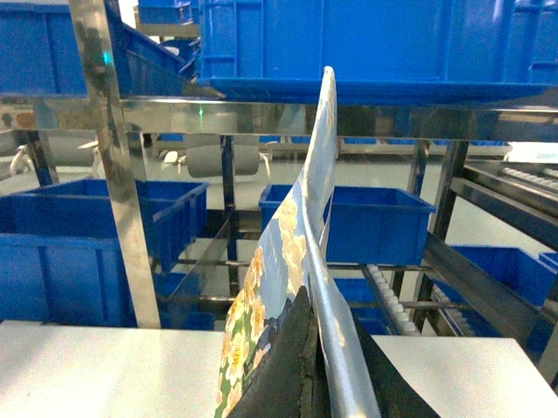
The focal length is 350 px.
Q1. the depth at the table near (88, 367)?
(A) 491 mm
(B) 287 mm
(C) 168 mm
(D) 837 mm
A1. (A)

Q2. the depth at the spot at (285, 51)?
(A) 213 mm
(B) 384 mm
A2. (B)

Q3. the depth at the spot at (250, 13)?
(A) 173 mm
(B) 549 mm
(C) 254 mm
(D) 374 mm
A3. (D)

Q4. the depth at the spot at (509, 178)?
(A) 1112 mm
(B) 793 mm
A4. (A)

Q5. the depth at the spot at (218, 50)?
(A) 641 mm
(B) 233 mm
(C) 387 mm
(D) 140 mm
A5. (C)

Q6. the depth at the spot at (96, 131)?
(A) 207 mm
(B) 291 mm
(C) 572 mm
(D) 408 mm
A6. (D)

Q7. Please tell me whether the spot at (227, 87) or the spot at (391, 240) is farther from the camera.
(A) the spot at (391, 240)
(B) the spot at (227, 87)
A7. (A)

